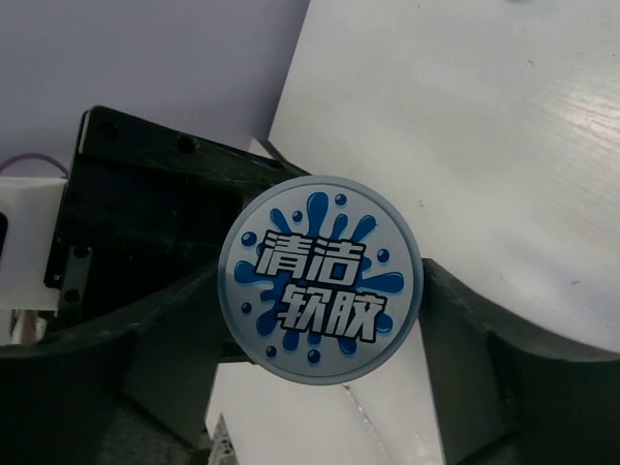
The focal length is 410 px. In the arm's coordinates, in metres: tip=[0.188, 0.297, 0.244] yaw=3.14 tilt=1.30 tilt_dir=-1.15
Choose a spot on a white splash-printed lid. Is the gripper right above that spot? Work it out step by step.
White splash-printed lid: pixel (320, 264)
Where the gripper would land: (606, 280)
Error right in the image ≈ 0.020 m (measured in the arm's xy plane; from this camera angle, the point appears left of the landing spot)
Error up in the image ≈ -0.001 m
Image right, in the arm's axes = (cos(yaw), sin(yaw)) = (cos(3.14), sin(3.14)) = (-1.000, 0.002)
Image up, in the arm's axes = (-sin(yaw), cos(yaw)) = (-0.002, -1.000)
Move = error right * image right + error up * image up = 0.020 * (-1.000, 0.002) + (-0.001) * (-0.002, -1.000) = (-0.020, 0.001) m
New position = tip + move = (0.188, 0.297) + (-0.020, 0.001) = (0.168, 0.298) m
Length of the move = sqrt((-0.020)^2 + 0.001^2) = 0.02002 m
Lined up (within 0.02 m)? 0.02002 >= 0.02, so no
